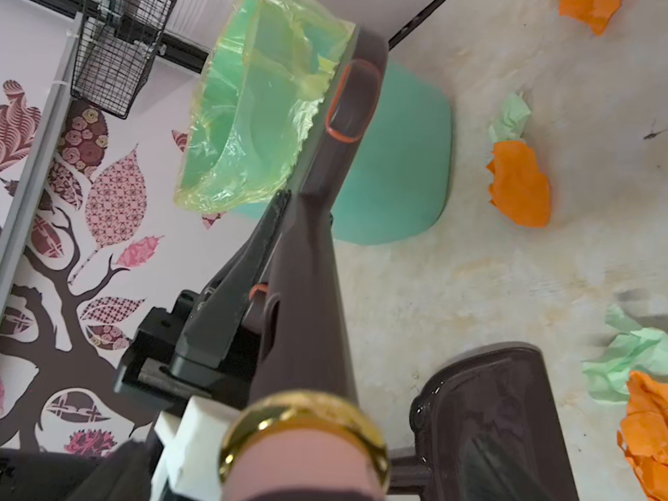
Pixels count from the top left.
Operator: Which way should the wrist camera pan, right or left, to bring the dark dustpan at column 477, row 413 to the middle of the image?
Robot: Right
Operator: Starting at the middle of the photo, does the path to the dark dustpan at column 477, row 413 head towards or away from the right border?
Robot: Towards
